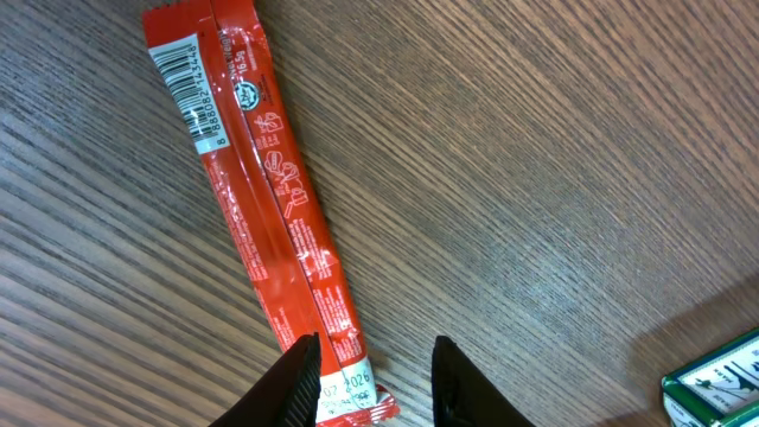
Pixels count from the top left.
If I rotate the picture 90 degrees clockwise, is the gripper below or above the red pack?
below
If I drag the green snack packet near (709, 390) straight toward the red pack, which way does it move in the image, left or right?
left
Before grasping, the arm should get the green snack packet near (709, 390) into the image centre. Should the camera yaw right or left?
right
For which would a laser rangefinder at the camera measure a shorter light flight time: the red pack or the green snack packet near (709, 390)?
the red pack
